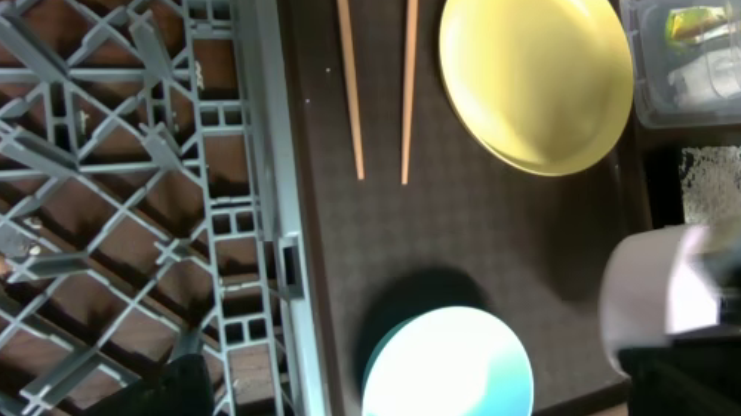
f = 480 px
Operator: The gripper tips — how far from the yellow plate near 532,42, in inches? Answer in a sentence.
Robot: The gap between the jaw tips and the yellow plate near 532,42 is about 14.4 inches.
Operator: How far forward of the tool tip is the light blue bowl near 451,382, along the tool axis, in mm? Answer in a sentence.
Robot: To be level with the light blue bowl near 451,382, the gripper must still advance 191 millimetres.
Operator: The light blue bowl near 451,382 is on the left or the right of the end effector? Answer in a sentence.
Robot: Relative to the gripper, the light blue bowl near 451,382 is on the right.
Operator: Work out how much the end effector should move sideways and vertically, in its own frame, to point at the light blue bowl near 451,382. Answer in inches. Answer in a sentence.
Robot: To line the gripper up with the light blue bowl near 451,382 in its own frame, it should move 0.8 inches right and 7.7 inches down.
